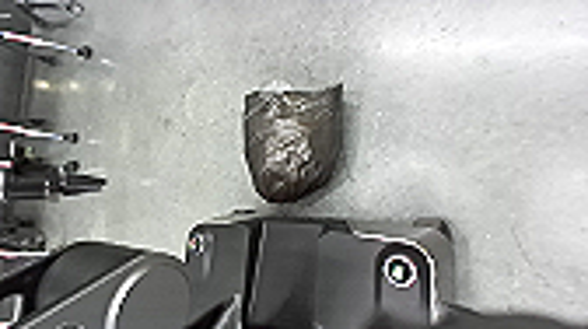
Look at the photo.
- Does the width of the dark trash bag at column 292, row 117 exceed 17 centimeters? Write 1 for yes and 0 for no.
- 1
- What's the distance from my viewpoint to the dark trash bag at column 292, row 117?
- approx. 83.4 centimeters
